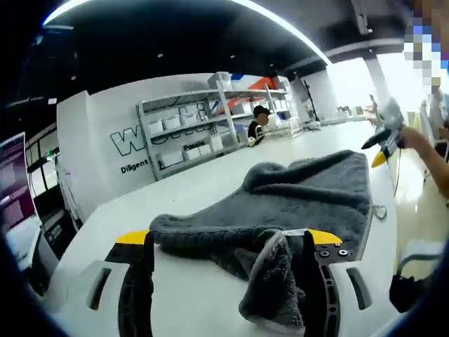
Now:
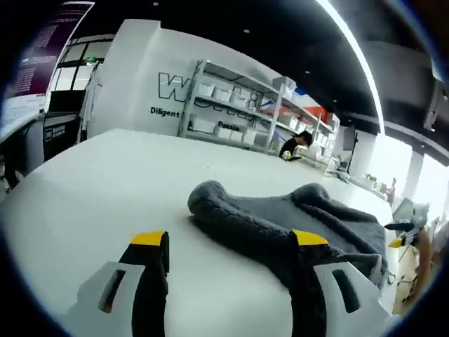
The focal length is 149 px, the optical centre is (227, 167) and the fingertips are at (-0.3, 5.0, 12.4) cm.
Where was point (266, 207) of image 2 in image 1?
[220, 210]
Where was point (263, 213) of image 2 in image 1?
[216, 217]
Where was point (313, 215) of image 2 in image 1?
[268, 193]
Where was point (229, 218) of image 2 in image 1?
[178, 238]
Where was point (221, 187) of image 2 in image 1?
[167, 217]
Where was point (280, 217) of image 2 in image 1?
[232, 213]
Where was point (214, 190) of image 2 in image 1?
[159, 222]
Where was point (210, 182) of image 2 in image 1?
[158, 217]
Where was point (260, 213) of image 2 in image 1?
[212, 219]
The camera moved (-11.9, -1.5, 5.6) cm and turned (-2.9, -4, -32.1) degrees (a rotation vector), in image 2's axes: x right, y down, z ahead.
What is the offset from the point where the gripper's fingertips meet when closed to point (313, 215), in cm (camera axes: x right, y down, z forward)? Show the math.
Match in image 1: (268, 193)
Lens distortion: too large to triangulate
Depth by eye ≈ 28.9 cm
Right of the camera ≈ 19.7 cm
Down from the camera ≈ 11.1 cm
From the fingertips = (right, down, depth) − fingertips = (19.7, 11.1, 28.9) − (-0.3, 5.0, 12.4) = (20.0, 6.1, 16.5) cm
Between the fingers? no
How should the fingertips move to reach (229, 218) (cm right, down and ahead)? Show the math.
Match in image 1: (178, 238)
Lens distortion: too large to triangulate
Depth by eye ≈ 15.9 cm
Right of the camera ≈ 0.2 cm
Down from the camera ≈ 5.6 cm
From the fingertips = (right, down, depth) − fingertips = (0.2, 5.6, 15.9) − (-0.3, 5.0, 12.4) = (0.5, 0.6, 3.5) cm
Between the fingers? no
